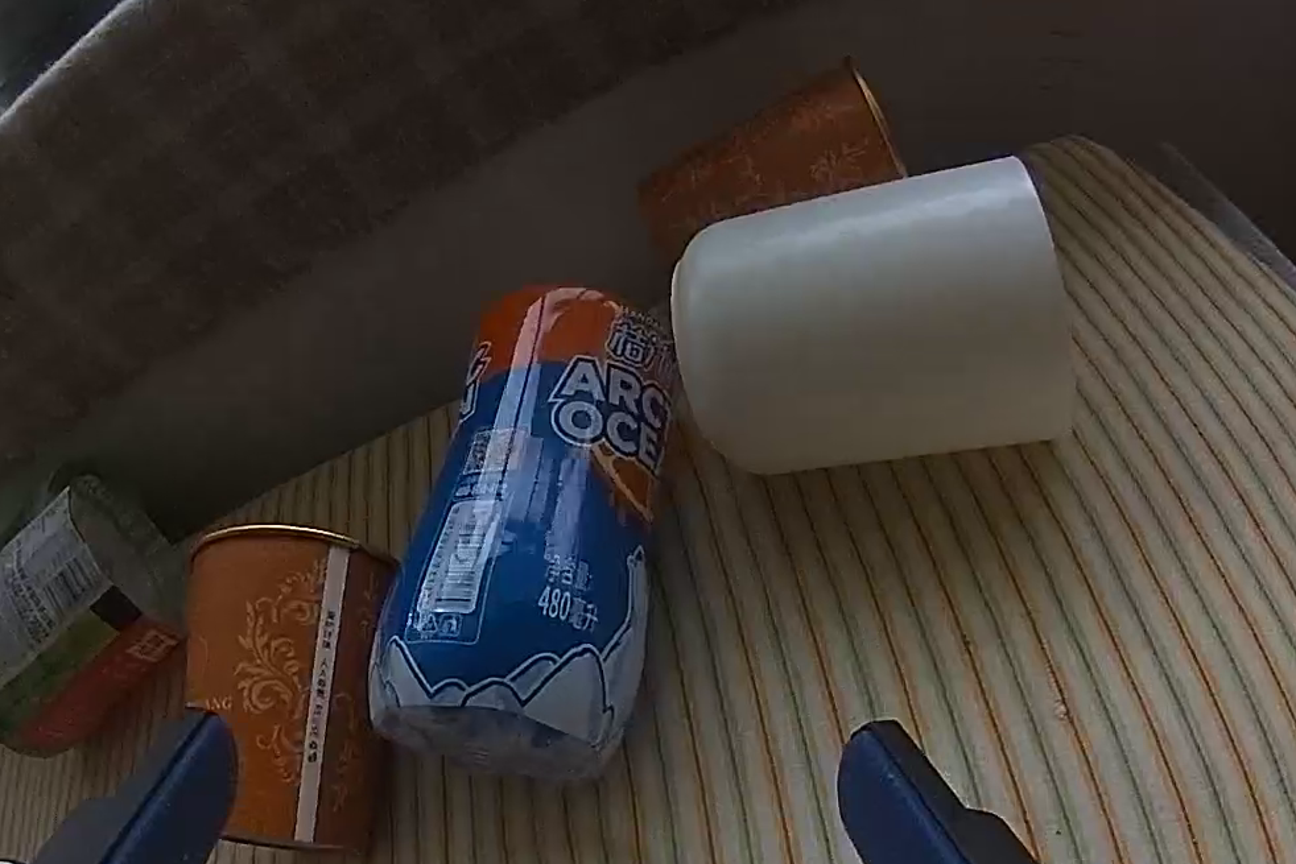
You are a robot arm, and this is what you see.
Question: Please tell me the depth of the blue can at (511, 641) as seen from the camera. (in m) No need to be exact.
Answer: Roughly 0.17 m.

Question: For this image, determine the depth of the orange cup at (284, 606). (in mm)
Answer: Roughly 212 mm.

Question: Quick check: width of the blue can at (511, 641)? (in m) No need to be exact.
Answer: Roughly 0.05 m.

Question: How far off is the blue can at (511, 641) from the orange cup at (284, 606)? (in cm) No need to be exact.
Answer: Roughly 7 cm.

